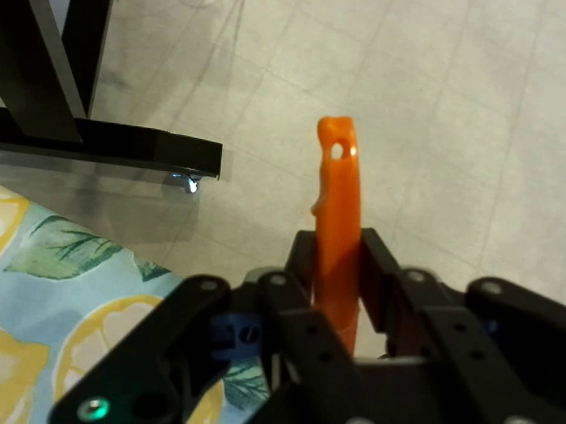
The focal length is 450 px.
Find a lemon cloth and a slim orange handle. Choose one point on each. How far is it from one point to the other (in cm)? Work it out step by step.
Lemon cloth: at (0, 296), depth ≈ 20.2 cm
Slim orange handle: at (336, 209), depth ≈ 15.8 cm
Gap in the image plane ≈ 14.7 cm
Depth gap = 20.2 - 15.8 = 4.4 cm
Total distance = √(gap in the image plane² + depth gap²) = √(14.7² + 4.4²) = 15.3 cm
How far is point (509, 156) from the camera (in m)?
1.235
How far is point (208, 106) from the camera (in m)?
1.119
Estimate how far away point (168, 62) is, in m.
1.140
